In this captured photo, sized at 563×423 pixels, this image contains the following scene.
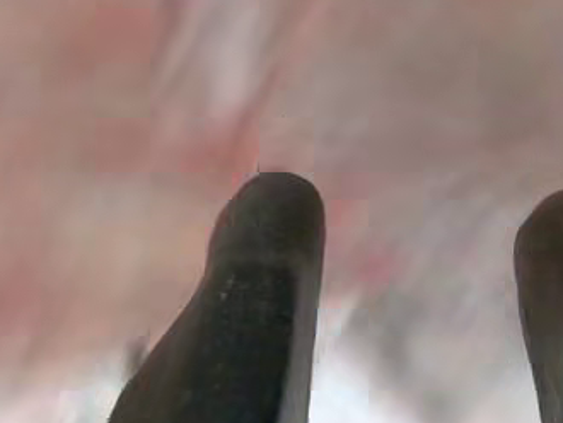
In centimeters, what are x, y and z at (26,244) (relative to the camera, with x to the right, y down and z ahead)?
(-15.4, 2.0, 44.6)

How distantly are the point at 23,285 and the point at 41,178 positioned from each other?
13.3 cm

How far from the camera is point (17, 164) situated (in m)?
0.38

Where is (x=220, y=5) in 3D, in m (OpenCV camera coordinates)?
(-0.025, -0.086, 0.294)

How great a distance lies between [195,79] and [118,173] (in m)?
0.09

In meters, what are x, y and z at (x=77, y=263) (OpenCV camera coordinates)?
(-0.131, 0.034, 0.472)

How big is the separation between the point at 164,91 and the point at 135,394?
0.944ft

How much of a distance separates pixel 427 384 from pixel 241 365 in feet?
2.43

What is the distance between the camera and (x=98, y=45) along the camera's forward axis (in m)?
0.31

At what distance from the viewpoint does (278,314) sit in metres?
0.07

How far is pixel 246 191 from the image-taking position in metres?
0.10

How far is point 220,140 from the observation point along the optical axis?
374mm

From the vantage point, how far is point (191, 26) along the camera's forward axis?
30.3 cm

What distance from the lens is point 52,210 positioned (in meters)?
0.42

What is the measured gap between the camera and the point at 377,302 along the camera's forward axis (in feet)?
2.68

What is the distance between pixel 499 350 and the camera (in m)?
0.74
